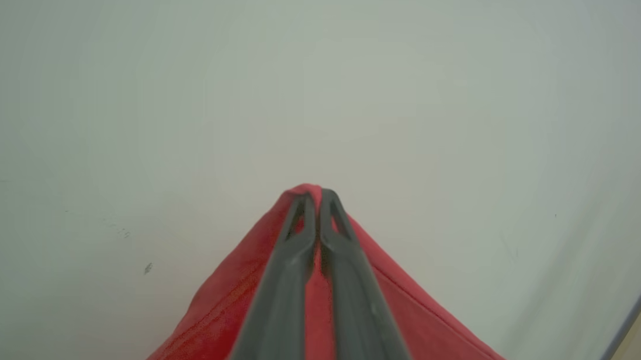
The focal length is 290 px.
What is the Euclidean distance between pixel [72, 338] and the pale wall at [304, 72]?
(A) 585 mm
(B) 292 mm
B

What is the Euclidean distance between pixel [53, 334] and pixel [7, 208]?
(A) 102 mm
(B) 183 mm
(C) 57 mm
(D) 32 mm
A

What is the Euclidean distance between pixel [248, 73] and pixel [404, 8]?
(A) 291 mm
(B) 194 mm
B

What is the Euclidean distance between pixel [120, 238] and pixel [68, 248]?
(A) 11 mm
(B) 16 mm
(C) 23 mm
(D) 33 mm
D

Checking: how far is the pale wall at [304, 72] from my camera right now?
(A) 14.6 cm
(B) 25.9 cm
B

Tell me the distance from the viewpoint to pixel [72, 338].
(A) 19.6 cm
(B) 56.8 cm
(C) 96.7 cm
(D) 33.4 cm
A

